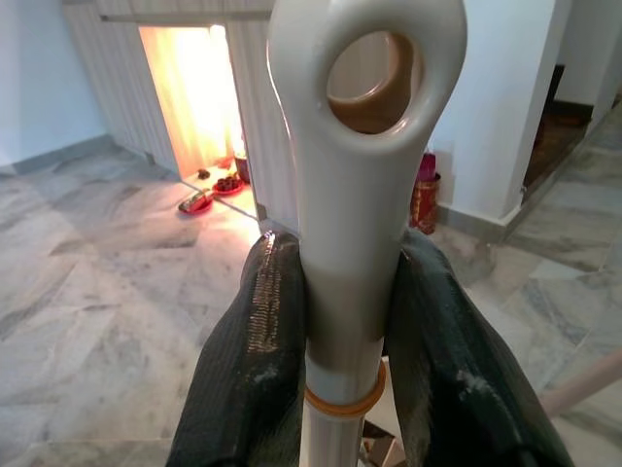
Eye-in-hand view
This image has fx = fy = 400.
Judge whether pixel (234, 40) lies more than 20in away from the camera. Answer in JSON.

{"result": true}

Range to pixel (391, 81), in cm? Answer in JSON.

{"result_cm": 6.4}

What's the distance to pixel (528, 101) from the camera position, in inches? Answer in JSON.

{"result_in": 45.4}

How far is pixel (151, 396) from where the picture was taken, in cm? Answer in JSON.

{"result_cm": 101.8}

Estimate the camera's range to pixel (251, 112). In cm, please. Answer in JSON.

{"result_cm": 137.5}

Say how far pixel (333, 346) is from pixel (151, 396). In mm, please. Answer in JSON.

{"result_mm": 1097}

